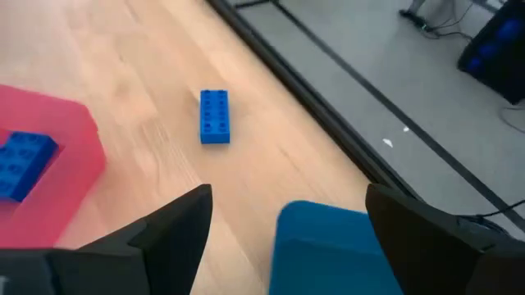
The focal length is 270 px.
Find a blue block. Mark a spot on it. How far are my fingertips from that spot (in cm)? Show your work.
Where the fingertips would meet: pixel (289, 194), depth ≈ 10.9 cm
Blue block: pixel (215, 116), depth ≈ 28.9 cm
Forward = object depth - fingertip depth = 28.9 - 10.9 = 18.0 cm
Right of the fingertips ≈ -6.3 cm
Down from the fingertips ≈ -5.4 cm
Total distance = √(forward² + right² + down²) = √(18.0² + (-6.3)² + (-5.4)²) = 19.8 cm
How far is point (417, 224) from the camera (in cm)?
7.6
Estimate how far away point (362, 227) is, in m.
0.218
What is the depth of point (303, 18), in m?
2.018
